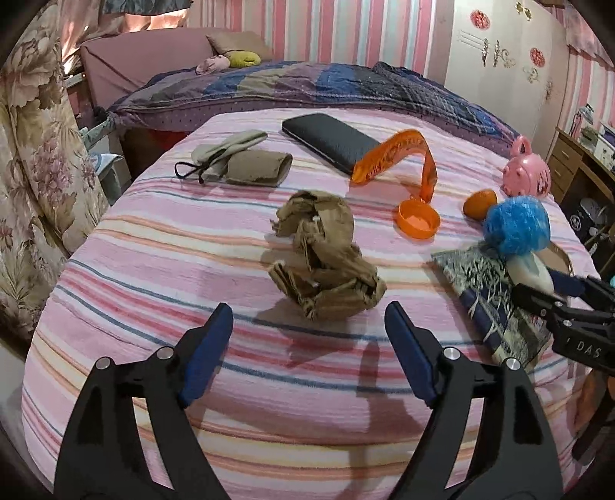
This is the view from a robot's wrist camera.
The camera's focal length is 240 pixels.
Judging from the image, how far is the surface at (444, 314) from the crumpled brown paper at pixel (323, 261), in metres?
0.092 m or so.

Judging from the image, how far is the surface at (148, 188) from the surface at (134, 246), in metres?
0.089 m or so.

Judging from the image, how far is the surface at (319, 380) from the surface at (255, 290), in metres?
0.067 m or so.

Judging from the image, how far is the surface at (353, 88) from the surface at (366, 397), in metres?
0.898 m or so.

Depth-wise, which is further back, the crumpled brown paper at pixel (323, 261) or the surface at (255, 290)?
The surface at (255, 290) is farther.

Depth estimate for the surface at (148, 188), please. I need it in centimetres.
21.4 cm.

